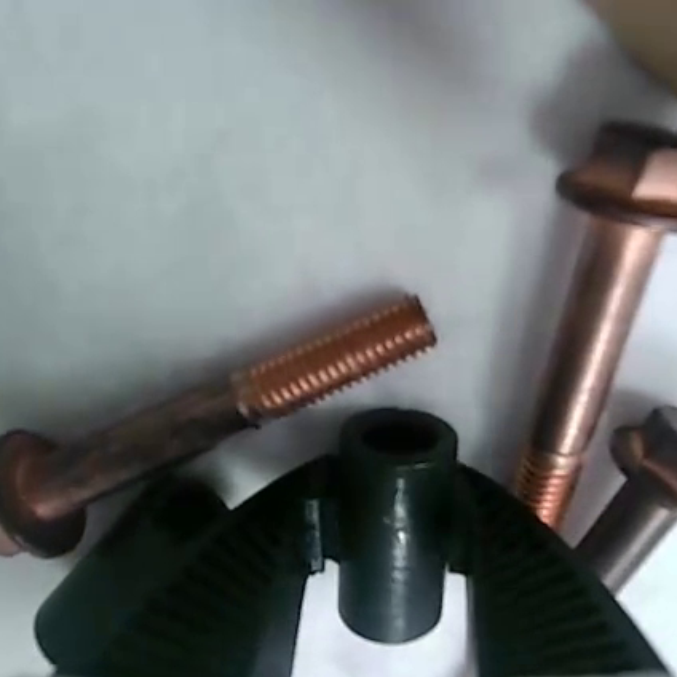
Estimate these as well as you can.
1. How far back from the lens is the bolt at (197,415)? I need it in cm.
About 10.5 centimetres.
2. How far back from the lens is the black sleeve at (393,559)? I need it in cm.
About 11.3 centimetres.
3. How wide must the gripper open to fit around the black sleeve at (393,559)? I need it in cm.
About 1.8 centimetres.
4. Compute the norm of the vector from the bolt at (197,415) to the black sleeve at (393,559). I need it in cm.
About 3.7 centimetres.
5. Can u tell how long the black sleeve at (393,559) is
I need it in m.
About 0.039 metres.
